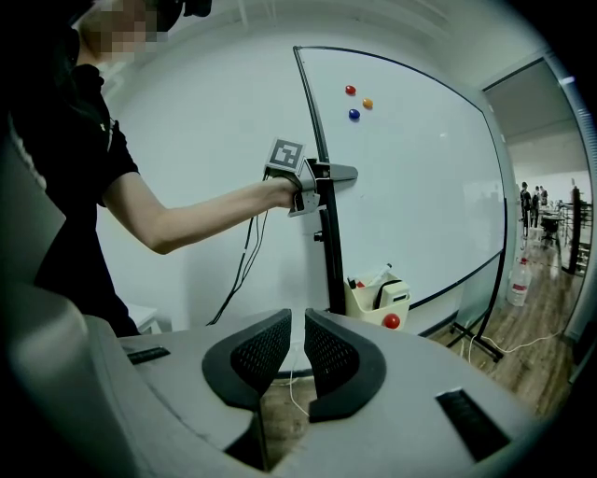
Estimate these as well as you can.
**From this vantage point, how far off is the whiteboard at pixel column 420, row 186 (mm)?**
It's 308 millimetres away.

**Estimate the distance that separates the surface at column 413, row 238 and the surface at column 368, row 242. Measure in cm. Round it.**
approx 15 centimetres

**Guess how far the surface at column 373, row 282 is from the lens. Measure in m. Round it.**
I'd say 0.33 metres.

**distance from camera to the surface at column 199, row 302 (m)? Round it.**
The surface at column 199, row 302 sits about 0.68 metres away.

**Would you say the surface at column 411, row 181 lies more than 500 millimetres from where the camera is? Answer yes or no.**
no

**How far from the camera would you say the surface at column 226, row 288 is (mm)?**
Somewhere near 678 millimetres.

